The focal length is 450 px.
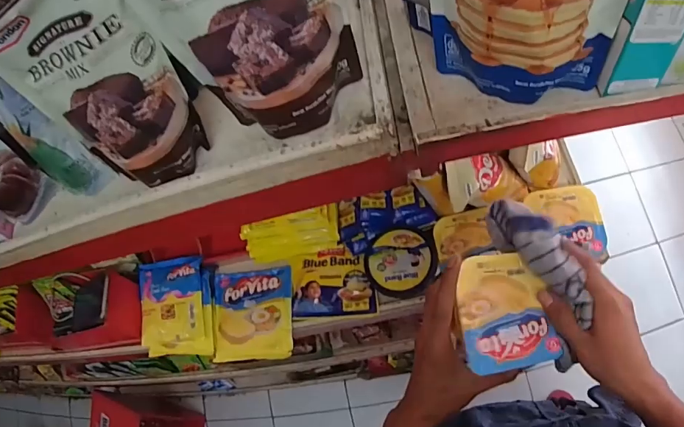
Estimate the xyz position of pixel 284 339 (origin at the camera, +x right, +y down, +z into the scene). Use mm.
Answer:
(-91, 184, 649)

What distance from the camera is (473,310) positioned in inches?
15.20

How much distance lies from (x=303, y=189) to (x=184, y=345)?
1.626 feet

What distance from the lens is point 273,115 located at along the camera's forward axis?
0.273m

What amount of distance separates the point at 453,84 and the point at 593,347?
27.1 cm

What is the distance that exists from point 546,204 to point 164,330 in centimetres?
61.9

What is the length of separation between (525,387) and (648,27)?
52.80 inches

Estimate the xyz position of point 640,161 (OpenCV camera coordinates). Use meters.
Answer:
(1.110, -0.190, 1.421)

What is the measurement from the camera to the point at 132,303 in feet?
2.302

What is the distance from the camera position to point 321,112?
10.95 inches

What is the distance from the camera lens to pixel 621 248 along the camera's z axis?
1365mm

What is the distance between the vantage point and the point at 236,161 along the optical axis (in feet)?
0.939

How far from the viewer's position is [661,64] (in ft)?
0.693

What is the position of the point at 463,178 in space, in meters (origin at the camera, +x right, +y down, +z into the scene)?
(0.144, -0.042, 0.524)

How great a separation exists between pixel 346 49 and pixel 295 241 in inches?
16.63

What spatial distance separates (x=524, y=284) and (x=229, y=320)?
465 mm

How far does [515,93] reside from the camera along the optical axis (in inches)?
9.94

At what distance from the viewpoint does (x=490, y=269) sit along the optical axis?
1.323 feet
